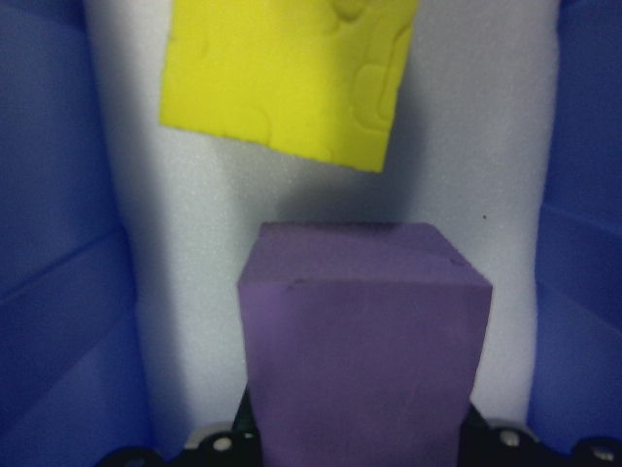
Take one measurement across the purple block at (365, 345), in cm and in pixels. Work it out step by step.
Physical size ≈ 5.6 cm
Edges: (245, 345), (482, 345)
Size in pixels = 482 − 245 = 237 px
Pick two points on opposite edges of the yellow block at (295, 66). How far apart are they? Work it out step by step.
Physical size ≈ 6.0 cm
Edges: (168, 42), (399, 87)
Size in pixels = √((399 − 168)² + (87 − 42)²) = 235 px
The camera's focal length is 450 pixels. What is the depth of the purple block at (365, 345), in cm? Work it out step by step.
Distance = focal length × physical size ÷ size in pixels = 450 × 5.6 ÷ 237 = 10.6 cm
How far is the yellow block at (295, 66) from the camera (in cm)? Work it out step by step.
Distance = focal length × physical size ÷ size in pixels = 450 × 6.0 ÷ 235 = 11.5 cm
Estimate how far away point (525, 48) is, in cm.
17.1
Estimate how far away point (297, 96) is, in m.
0.117
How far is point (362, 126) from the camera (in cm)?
11.9
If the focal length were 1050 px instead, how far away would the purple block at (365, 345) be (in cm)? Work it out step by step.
Distance = focal length × physical size ÷ size in pixels = 1050 × 5.6 ÷ 237 = 24.8 cm
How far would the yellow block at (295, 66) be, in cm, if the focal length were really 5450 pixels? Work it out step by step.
Distance = focal length × physical size ÷ size in pixels = 5450 × 6.0 ÷ 235 = 139.1 cm
